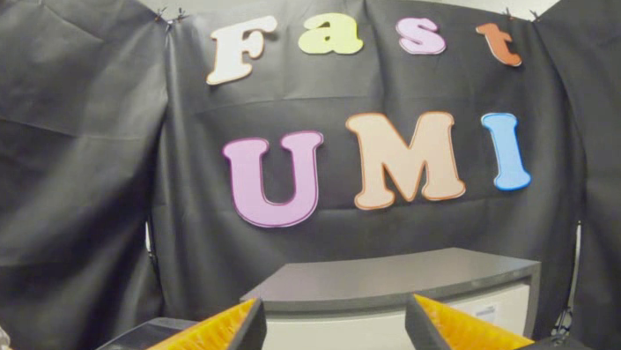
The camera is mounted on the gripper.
The camera is separated from point <210, 19> by 94.6 cm.
From where the picture was taken, point <201, 55> is about 90.2 cm away.
By my estimate, point <550, 196> is 69.9 cm from the camera.
From the viewpoint of this photo, point <350, 200> is 75.6 cm away.
Looking through the camera, point <300, 197> is about 78.3 cm away.
The photo places point <535, 25> at a depth of 86.9 cm.
